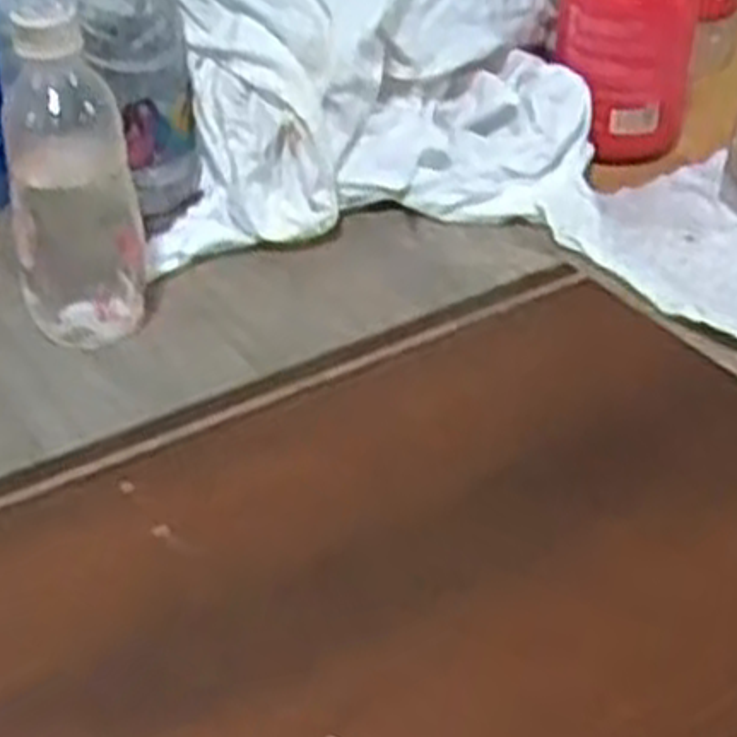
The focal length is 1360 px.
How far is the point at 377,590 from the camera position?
51.9 centimetres

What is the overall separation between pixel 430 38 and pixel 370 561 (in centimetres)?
42.7

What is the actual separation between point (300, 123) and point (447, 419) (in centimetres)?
26.3

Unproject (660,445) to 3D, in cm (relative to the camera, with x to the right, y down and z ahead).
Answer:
(12.1, 3.2, 56.2)

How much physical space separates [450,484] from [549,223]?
0.29 meters

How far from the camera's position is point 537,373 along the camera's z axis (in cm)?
60.3

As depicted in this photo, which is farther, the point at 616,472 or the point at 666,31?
the point at 666,31

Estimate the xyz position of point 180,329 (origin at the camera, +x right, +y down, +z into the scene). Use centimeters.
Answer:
(-10.0, -2.1, 72.0)

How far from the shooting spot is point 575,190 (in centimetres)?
80.8

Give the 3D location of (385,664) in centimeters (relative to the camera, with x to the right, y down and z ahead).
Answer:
(0.6, 10.7, 48.7)

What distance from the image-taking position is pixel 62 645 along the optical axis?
493 millimetres

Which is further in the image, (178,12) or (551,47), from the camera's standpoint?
(551,47)

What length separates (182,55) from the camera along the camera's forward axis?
79.8cm

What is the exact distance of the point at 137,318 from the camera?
2.323ft

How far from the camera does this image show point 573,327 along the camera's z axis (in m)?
0.64

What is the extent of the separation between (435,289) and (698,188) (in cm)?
21.0

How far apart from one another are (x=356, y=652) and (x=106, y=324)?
0.28 meters

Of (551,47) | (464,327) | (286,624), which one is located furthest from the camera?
(551,47)

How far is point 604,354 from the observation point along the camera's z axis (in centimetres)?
61.7

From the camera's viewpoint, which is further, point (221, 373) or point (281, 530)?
point (221, 373)

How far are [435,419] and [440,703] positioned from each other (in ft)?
0.48

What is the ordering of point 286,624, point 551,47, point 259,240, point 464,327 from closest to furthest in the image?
point 286,624 < point 464,327 < point 259,240 < point 551,47

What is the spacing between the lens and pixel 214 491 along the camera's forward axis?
1.867 ft
